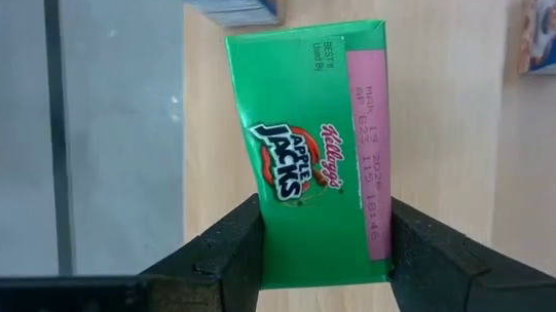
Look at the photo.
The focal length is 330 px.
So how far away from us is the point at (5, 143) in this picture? About 1529 millimetres.
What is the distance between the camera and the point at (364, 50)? About 78 millimetres.
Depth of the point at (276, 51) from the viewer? About 79 millimetres.
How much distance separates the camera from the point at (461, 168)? About 189 millimetres.
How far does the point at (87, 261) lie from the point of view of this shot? About 1479 millimetres.
